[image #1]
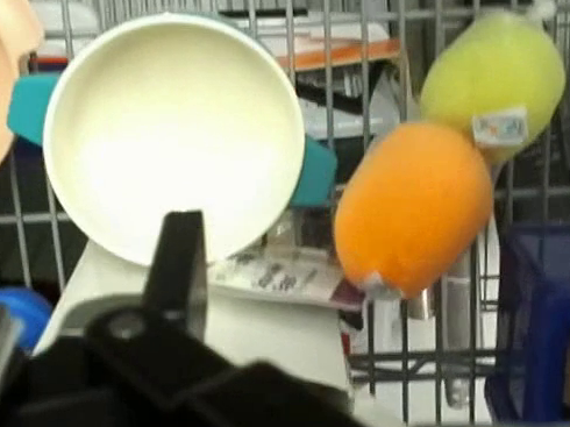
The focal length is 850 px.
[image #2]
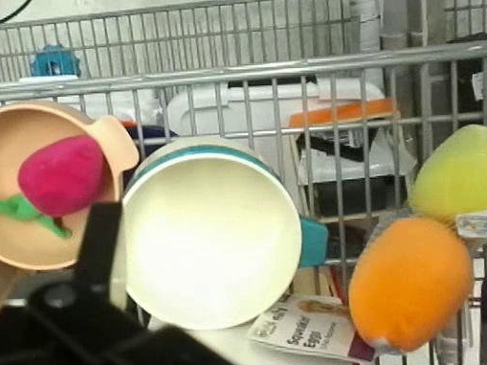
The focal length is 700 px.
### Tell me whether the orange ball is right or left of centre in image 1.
Right

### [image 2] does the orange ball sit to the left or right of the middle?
Right

